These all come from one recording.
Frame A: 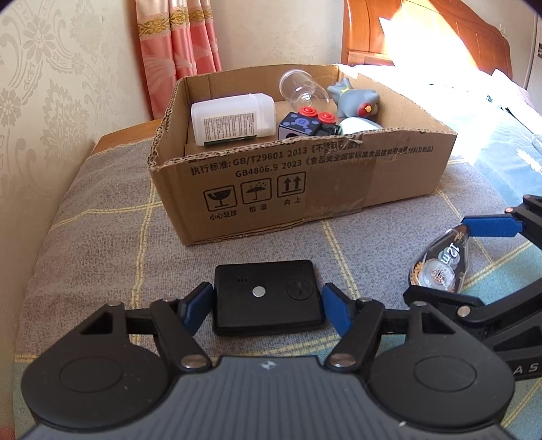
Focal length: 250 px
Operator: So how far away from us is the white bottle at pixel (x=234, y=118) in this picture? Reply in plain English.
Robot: The white bottle at pixel (x=234, y=118) is at a depth of 228 mm.
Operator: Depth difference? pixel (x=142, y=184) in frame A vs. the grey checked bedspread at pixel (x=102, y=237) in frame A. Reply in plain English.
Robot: The depth gap between the grey checked bedspread at pixel (x=102, y=237) in frame A and the farther pixel (x=142, y=184) in frame A is 49 mm.
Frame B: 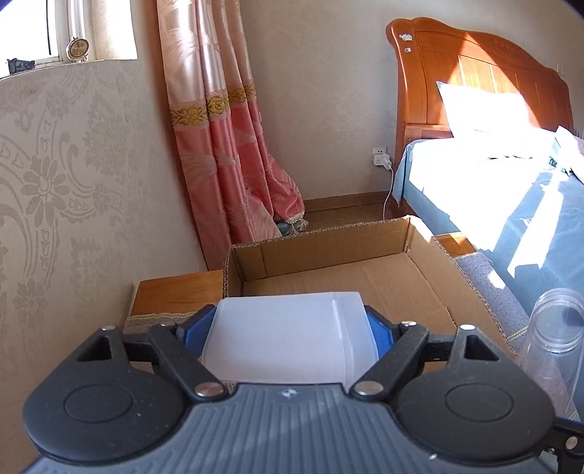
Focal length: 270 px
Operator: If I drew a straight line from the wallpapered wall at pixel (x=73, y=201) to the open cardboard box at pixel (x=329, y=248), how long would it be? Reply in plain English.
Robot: The distance of the wallpapered wall at pixel (x=73, y=201) from the open cardboard box at pixel (x=329, y=248) is about 338 mm.
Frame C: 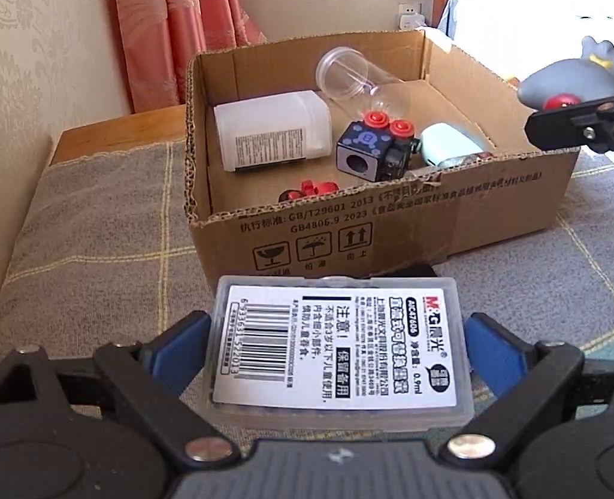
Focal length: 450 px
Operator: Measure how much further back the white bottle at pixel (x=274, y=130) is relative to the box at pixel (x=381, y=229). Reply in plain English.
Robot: How much farther the white bottle at pixel (x=274, y=130) is than the box at pixel (x=381, y=229) from the camera: 59 mm.
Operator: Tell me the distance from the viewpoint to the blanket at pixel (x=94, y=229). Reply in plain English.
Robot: The blanket at pixel (x=94, y=229) sits 323 mm from the camera.
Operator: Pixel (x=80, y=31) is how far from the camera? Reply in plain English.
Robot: Relative to the camera, pixel (x=80, y=31) sits at a depth of 553 mm.
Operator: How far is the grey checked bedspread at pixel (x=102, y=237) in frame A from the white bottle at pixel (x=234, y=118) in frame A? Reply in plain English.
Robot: From the grey checked bedspread at pixel (x=102, y=237) in frame A to the white bottle at pixel (x=234, y=118) in frame A it is 168 mm.
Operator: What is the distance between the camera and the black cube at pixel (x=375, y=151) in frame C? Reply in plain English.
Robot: The z-distance from the camera to the black cube at pixel (x=375, y=151) in frame C is 307 mm.
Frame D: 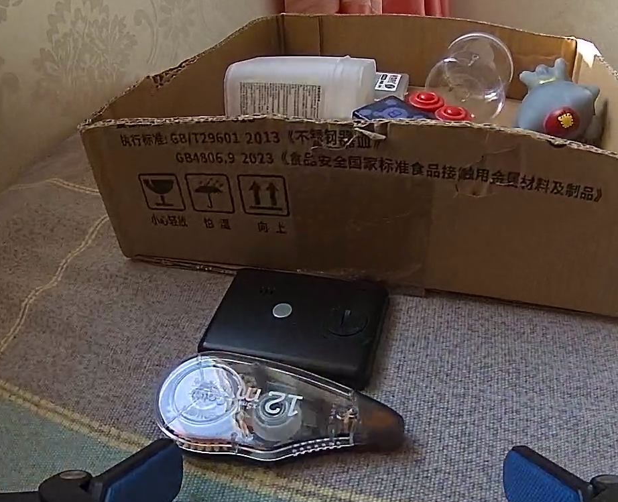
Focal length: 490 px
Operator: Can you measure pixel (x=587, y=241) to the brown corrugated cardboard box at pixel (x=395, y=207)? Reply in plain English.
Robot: Straight-line distance, pixel (x=587, y=241) to the brown corrugated cardboard box at pixel (x=395, y=207): 75 mm.
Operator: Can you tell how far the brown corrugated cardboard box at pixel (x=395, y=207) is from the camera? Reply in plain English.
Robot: The distance between the camera and the brown corrugated cardboard box at pixel (x=395, y=207) comes out to 186 mm.
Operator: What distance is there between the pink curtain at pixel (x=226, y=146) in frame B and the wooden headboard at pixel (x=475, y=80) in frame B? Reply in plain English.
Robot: The estimated distance from the wooden headboard at pixel (x=475, y=80) in frame B to the pink curtain at pixel (x=226, y=146) in frame B is 1300 mm.
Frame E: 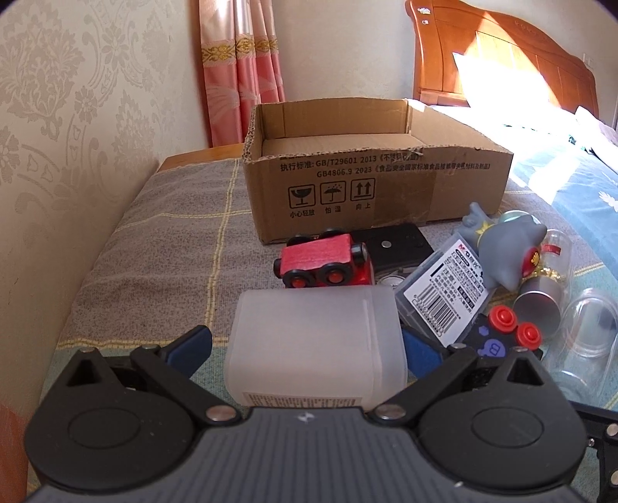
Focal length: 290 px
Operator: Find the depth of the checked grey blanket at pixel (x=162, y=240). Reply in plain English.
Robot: The checked grey blanket at pixel (x=162, y=240) has a depth from the camera of 247 mm.
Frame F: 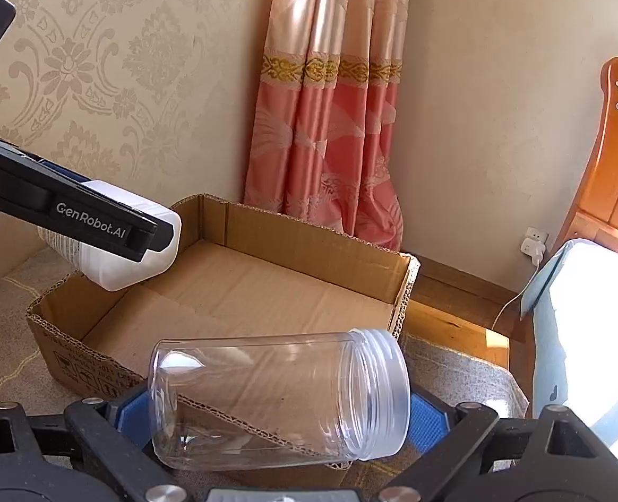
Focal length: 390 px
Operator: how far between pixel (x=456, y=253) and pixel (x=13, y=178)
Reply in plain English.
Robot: Measured in 3D, the distance from pixel (x=456, y=253) to pixel (x=13, y=178) is 1469 mm.
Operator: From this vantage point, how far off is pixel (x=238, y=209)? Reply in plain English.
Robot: Pixel (x=238, y=209) has a depth from the camera of 430 mm.
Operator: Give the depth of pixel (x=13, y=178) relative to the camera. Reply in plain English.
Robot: The camera sees pixel (x=13, y=178) at a depth of 119 mm.
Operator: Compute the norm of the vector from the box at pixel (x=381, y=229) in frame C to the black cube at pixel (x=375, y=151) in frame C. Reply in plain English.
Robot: A straight line from the box at pixel (x=381, y=229) in frame C to the black cube at pixel (x=375, y=151) in frame C would be 78 mm long.
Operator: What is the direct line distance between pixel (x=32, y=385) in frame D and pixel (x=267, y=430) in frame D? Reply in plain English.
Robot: The distance separating pixel (x=32, y=385) in frame D and pixel (x=267, y=430) in frame D is roughly 115 mm.
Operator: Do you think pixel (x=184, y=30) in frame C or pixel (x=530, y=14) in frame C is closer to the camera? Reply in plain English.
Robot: Out of pixel (x=184, y=30) in frame C and pixel (x=530, y=14) in frame C, closest to the camera is pixel (x=184, y=30) in frame C.
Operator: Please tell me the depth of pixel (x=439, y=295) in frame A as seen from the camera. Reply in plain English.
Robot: Pixel (x=439, y=295) in frame A has a depth from the camera of 110 mm.
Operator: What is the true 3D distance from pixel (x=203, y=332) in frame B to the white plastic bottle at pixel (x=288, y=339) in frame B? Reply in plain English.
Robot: In the real scene, pixel (x=203, y=332) in frame B and the white plastic bottle at pixel (x=288, y=339) in frame B are separated by 41 mm, point to point.
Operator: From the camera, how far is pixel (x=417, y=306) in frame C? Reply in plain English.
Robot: Pixel (x=417, y=306) in frame C appears at a camera distance of 148 mm.
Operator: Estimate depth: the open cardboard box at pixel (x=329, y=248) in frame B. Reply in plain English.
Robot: The camera is separated from the open cardboard box at pixel (x=329, y=248) in frame B by 350 mm.
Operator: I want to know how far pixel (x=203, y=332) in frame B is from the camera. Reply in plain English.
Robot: The depth of pixel (x=203, y=332) in frame B is 120 mm.
